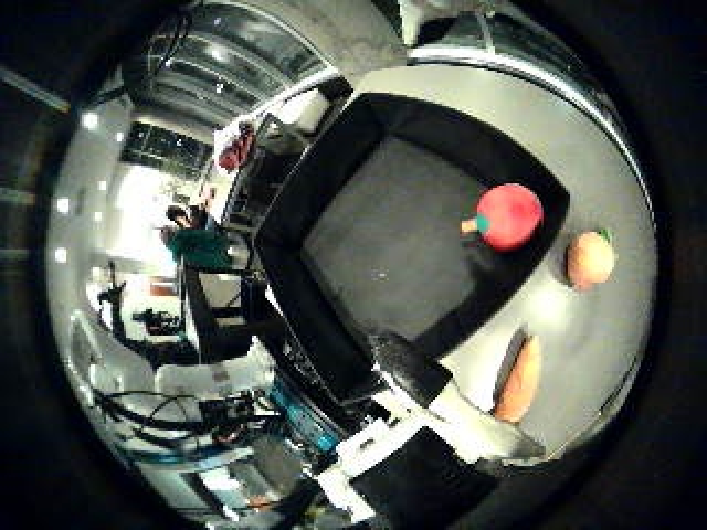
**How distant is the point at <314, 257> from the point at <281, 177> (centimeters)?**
180.2

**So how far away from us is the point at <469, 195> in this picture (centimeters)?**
24.1

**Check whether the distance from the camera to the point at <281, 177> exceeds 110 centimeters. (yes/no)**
yes

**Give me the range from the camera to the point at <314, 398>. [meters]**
0.343

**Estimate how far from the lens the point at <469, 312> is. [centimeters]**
17.8

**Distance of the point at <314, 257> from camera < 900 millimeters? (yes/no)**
yes

